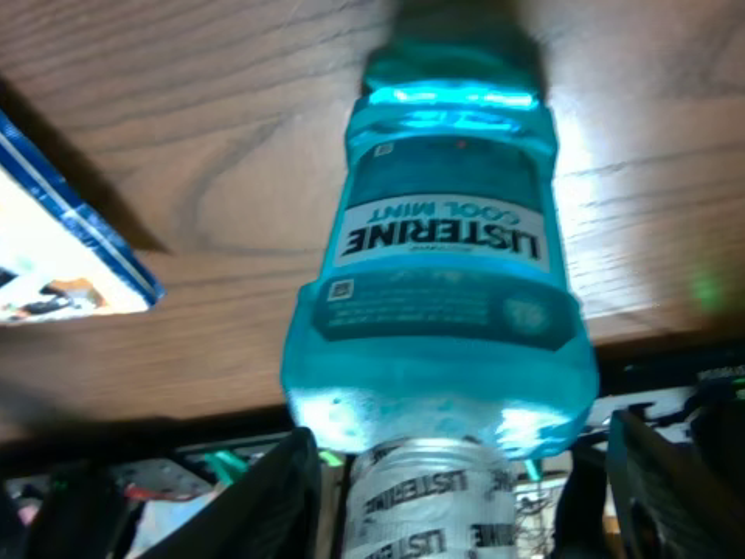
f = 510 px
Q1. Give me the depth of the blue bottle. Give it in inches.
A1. 4.0

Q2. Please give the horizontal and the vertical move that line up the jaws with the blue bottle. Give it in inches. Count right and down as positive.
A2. -0.1, -0.6

